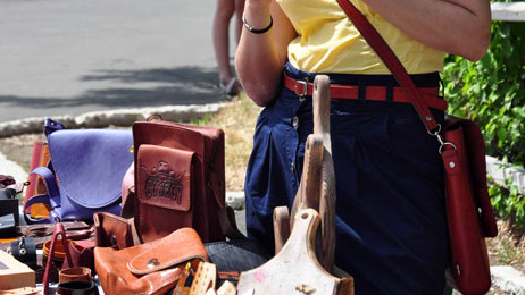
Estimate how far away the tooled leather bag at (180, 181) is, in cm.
352.9
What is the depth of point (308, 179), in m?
2.486
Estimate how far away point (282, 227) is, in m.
2.500
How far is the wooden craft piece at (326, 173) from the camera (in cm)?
247.9
